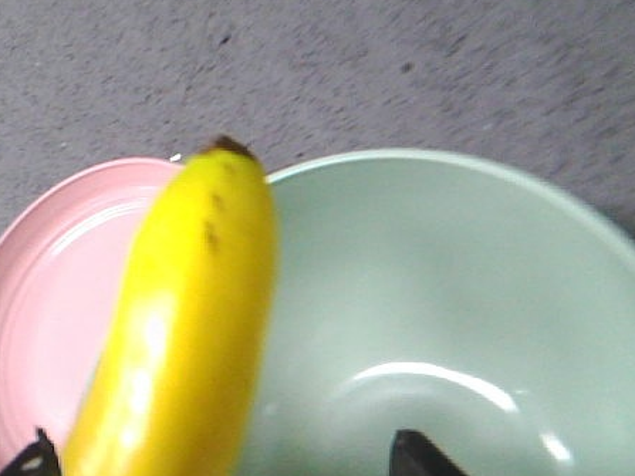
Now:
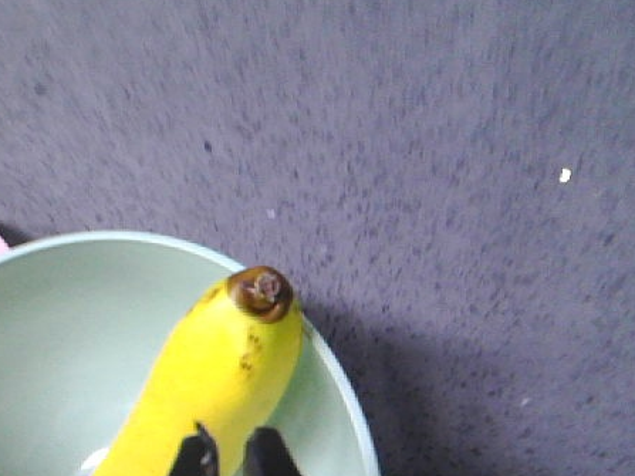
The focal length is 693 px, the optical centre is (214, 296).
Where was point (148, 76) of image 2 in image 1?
[334, 2]
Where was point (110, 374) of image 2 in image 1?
[338, 303]
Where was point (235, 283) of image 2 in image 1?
moved
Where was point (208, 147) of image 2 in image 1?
[407, 65]
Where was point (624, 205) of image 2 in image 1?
out of view
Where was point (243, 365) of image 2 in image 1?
moved
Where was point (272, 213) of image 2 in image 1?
[488, 125]
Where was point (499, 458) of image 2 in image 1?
out of view
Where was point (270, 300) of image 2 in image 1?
moved
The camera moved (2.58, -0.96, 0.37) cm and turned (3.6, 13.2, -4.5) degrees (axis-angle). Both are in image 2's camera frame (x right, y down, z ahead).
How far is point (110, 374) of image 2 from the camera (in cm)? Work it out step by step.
In image 1: (338, 303)
Lens distortion: small
Without the rotation = (338, 303) rotated by (-3.6, -13.2, 4.5) degrees = (175, 350)
Disparity in x = 175 - 110 = 65 px
Pixels from centre = 175 - 214 = -39 px
Depth = (focal length * move right - pixels from centre * move ahead) / disparity = (693 * 2.58 - (-39) * 0.37) / 65 = (1787.94 - (-14.43)) / 65 = 1802.37 / 65 = 27.7 cm
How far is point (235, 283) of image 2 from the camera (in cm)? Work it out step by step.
In image 1: it moved, so can't triangulate
Depth by eye ~ 19.5 cm
